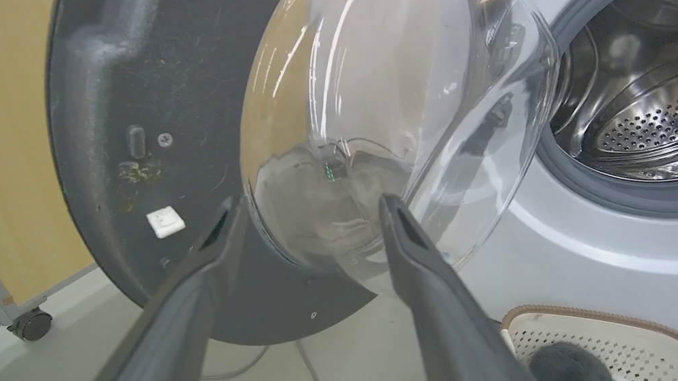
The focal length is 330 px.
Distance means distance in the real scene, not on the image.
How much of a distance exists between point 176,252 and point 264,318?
11.5 centimetres

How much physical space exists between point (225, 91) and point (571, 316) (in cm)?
61.1

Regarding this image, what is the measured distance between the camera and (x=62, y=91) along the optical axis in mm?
144

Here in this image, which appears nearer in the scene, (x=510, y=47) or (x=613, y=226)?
(x=510, y=47)

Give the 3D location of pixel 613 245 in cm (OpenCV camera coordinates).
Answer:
(41.2, 8.3, 50.6)

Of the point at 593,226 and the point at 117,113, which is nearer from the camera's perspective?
the point at 117,113

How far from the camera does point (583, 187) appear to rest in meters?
0.491

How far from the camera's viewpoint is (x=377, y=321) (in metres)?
0.692

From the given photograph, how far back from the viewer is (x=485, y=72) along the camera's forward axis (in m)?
0.223

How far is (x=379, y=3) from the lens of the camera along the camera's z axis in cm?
18.3

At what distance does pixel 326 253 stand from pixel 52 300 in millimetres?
781

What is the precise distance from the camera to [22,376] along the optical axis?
556 millimetres

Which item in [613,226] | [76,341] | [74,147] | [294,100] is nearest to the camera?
[74,147]

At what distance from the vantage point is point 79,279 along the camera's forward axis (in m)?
0.718

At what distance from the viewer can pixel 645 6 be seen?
617 millimetres

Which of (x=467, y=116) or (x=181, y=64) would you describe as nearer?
(x=181, y=64)

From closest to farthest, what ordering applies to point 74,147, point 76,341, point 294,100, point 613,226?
point 74,147, point 294,100, point 613,226, point 76,341

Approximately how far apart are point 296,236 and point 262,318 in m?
0.103

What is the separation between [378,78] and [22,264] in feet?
2.498

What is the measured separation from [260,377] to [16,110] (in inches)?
24.54

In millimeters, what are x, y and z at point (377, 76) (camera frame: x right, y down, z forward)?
(22, -66, 192)

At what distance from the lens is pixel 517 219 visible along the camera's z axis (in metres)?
0.541

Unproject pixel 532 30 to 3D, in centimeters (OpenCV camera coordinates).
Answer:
(13.5, -11.2, 23.1)
